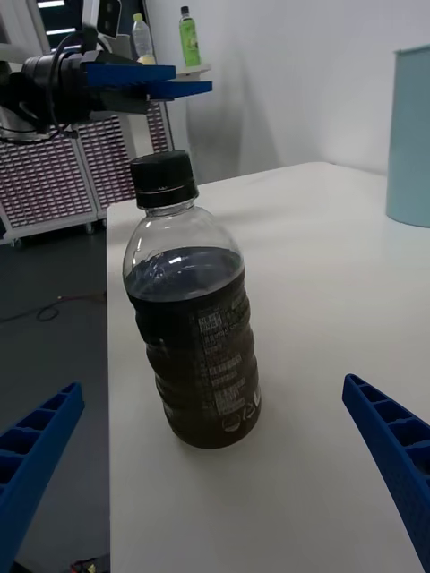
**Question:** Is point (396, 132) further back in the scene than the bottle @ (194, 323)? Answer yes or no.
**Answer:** yes

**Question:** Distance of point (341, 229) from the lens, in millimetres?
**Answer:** 534 millimetres

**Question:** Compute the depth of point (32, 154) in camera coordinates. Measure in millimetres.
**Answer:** 2902 millimetres

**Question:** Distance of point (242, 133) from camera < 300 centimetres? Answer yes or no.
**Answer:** yes

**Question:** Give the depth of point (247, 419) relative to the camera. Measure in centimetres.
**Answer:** 22.9 centimetres

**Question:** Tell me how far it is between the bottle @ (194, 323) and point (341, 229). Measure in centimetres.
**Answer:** 42.2 centimetres

